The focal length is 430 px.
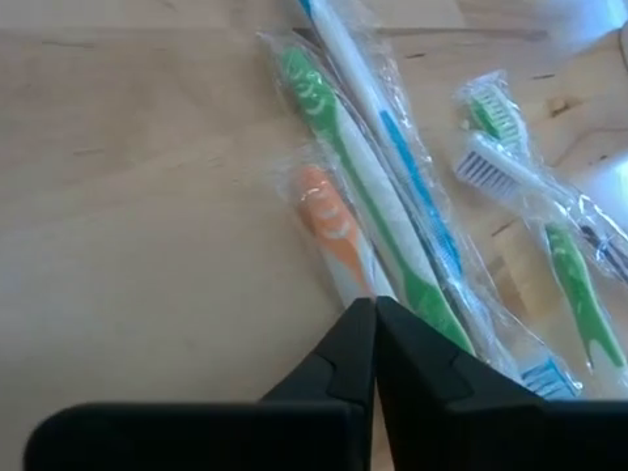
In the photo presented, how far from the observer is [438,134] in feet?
0.541

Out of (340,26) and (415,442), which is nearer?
(415,442)

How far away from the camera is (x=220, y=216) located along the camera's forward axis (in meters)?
0.109

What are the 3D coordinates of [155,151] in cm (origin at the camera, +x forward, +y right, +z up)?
(10.5, -3.8, 2.0)

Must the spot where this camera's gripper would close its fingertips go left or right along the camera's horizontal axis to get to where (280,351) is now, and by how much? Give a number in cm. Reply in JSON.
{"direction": "left", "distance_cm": 2.4}

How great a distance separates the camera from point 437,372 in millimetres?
65

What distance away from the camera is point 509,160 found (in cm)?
15.6

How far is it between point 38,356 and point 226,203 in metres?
0.051

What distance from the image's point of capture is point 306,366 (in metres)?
0.068

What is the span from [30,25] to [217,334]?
0.081m

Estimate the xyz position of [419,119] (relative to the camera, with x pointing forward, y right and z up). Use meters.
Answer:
(0.161, 0.041, 0.044)

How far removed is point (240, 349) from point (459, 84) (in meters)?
0.149

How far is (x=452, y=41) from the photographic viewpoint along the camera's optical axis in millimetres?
190

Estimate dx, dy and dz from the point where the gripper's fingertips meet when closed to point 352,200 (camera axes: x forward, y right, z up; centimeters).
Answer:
(2.0, -0.4, 3.1)

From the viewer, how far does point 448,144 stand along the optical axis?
0.166 m

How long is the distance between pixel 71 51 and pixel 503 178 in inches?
5.64

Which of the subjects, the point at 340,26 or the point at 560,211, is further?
the point at 560,211

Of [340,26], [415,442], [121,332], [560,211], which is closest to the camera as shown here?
[415,442]

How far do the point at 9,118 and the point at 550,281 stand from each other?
191 millimetres

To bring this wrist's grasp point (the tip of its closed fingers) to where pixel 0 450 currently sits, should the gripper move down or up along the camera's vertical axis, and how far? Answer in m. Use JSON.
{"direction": "down", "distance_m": 0.017}

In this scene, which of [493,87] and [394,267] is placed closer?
[394,267]

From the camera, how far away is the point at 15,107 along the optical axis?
0.092 m

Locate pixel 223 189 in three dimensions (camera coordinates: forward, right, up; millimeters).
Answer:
(111, -23, 12)

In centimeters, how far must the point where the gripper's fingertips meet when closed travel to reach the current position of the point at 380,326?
2.1

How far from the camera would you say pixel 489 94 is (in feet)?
0.590

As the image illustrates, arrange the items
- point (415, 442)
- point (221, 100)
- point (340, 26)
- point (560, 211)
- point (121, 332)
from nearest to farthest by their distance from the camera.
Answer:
point (415, 442)
point (121, 332)
point (221, 100)
point (340, 26)
point (560, 211)

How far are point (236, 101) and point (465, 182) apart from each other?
9.3 centimetres
